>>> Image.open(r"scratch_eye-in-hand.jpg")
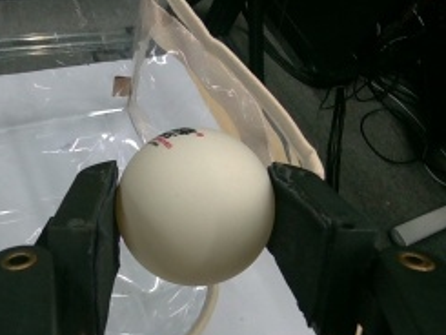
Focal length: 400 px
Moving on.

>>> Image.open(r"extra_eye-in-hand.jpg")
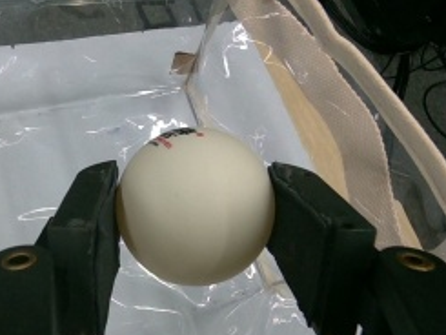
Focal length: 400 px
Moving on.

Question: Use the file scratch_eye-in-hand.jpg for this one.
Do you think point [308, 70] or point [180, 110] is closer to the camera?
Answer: point [180, 110]

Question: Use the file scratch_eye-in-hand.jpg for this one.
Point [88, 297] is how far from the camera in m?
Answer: 0.07

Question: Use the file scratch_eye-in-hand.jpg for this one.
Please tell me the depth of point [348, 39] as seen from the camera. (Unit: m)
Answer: 1.50

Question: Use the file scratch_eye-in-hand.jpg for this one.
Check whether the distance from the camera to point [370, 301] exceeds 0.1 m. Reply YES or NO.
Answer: NO

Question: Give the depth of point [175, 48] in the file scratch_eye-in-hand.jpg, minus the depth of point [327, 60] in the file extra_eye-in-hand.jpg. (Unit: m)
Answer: 0.07

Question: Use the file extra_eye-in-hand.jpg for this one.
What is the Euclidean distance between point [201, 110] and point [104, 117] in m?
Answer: 0.09

